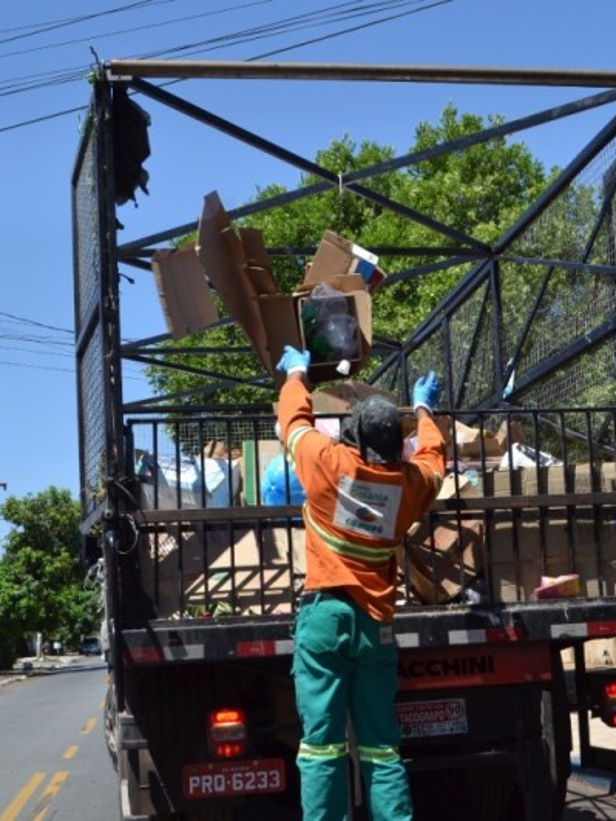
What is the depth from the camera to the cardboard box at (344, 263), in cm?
666.0
